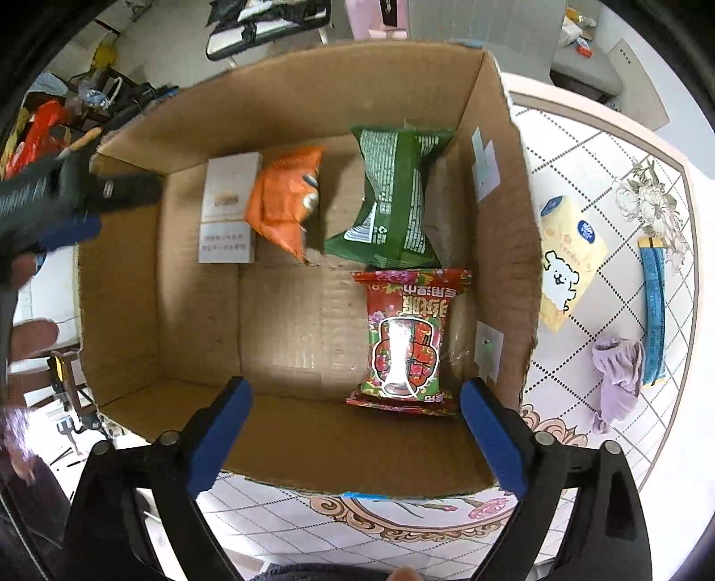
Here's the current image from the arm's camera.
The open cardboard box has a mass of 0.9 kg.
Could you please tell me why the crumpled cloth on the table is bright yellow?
The crumpled cloth is actually light purple, not bright yellow.
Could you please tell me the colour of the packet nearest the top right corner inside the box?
That packet is green.
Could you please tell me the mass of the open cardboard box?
The open cardboard box has a mass of 0.9 kg.
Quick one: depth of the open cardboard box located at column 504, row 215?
roughly 130 millimeters
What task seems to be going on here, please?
Packing or unpacking small items
